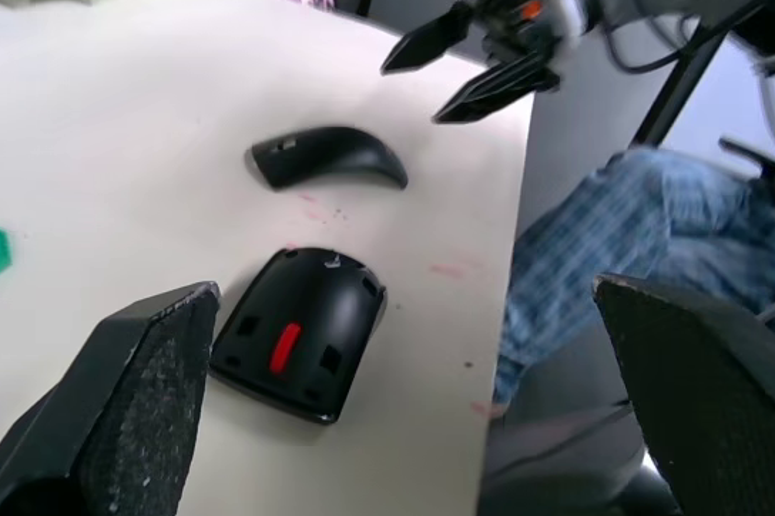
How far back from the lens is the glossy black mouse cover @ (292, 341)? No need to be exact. 9 in.
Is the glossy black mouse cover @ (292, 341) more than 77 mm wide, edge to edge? No.
